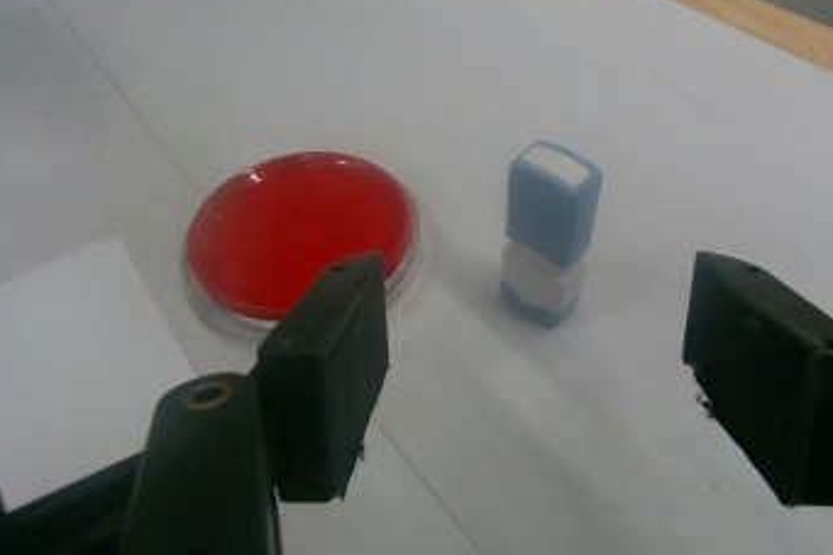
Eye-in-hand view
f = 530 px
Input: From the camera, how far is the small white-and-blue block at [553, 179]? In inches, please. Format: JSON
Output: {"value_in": 5.5}
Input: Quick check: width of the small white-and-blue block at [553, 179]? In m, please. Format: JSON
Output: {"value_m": 0.024}
